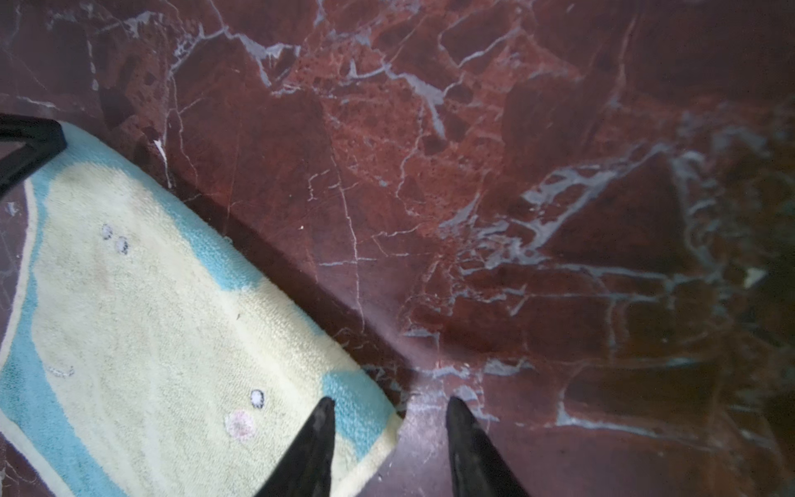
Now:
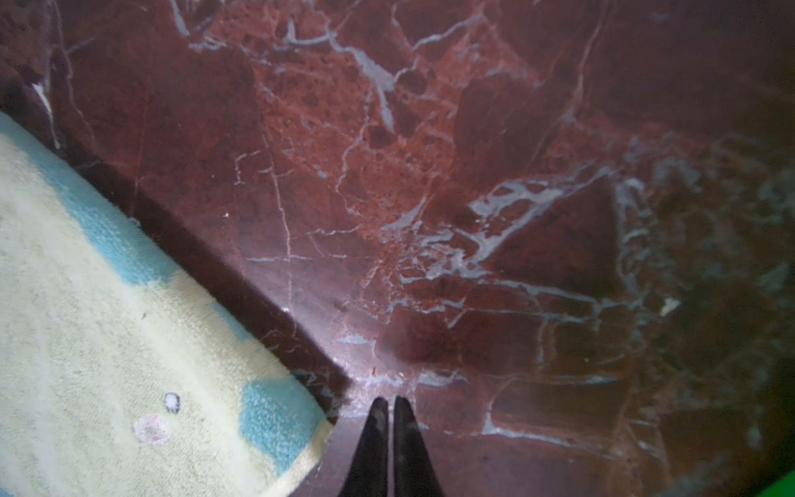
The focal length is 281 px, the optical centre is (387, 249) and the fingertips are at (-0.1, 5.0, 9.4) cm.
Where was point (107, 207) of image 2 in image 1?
[208, 229]
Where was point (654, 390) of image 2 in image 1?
[750, 370]
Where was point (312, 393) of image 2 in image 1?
[381, 388]
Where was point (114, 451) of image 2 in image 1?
[207, 446]
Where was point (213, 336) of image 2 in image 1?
[295, 331]
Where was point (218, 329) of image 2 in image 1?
[299, 325]
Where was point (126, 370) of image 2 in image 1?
[219, 369]
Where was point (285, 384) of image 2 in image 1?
[358, 376]
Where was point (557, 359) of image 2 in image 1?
[631, 341]
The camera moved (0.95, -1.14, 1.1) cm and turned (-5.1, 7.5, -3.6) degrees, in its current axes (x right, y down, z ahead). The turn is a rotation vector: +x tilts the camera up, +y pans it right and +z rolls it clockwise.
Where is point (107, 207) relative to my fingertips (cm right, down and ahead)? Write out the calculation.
Same point in image 1: (208, 229)
Lens distortion: small
Corrected for the turn = (208, 229) rotated by (5.1, -7.5, 3.6) degrees = (151, 186)
Disparity in x = 151 - 107 = 44 px
Pixels from centre = 151 - 387 = -236 px
Depth = (focal length * move right - pixels from centre * move ahead) / disparity = (281 * 0.95 - (-236) * 1.1) / 44 = (266.95 - (-259.6)) / 44 = 526.55 / 44 = 12.0 cm
Right of the camera = (x - centre x) * depth / focal length = (107 - 387) * 12.0 / 281 = -12.0 cm
Down from the camera = (y - centre y) * depth / focal length = (207 - 249) * 12.0 / 281 = -1.8 cm
Offset = (right, down, depth) - fingertips = (-12.0, -1.8, 12.0) - (-0.1, 5.0, 9.4) = (-11.9, -6.8, 2.6) cm
Between the fingers? no
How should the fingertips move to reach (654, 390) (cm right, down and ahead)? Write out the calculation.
Same point in image 1: (750, 370)
Lens distortion: small
Corrected for the turn = (750, 370) rotated by (5.1, -7.5, 3.6) degrees = (651, 345)
Disparity in y = 345 - 390 = -45 px
Pixels from centre = 345 - 249 = 96 px
Depth = (focal length * move down - pixels from centre * move ahead) / disparity = (281 * (-1.14) - 96 * 1.1) / (-45) = (-320.34 - 105.6) / (-45) = -425.94 / (-45) = 9.5 cm
Right of the camera ~ 9.0 cm
Down from the camera ~ 4.4 cm
Offset = (right, down, depth) - fingertips = (9.0, 4.4, 9.5) - (-0.1, 5.0, 9.4) = (9.1, -0.6, 0.1) cm
Between the fingers? no
